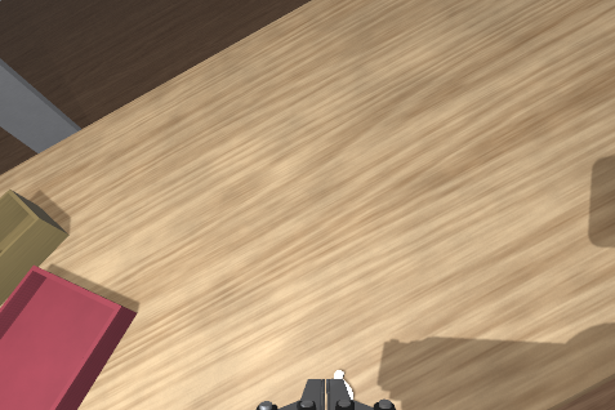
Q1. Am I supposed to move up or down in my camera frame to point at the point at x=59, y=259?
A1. up

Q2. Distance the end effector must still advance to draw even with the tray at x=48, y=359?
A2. 0.149 meters

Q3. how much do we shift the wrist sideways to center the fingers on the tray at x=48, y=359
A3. left: 0.237 meters

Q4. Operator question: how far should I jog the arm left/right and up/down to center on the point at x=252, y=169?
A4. left: 0.072 meters, up: 0.140 meters

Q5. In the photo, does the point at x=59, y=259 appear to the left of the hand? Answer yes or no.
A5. yes

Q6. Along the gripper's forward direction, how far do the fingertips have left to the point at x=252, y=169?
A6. 0.195 meters

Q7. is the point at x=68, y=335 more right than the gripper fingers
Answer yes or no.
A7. no

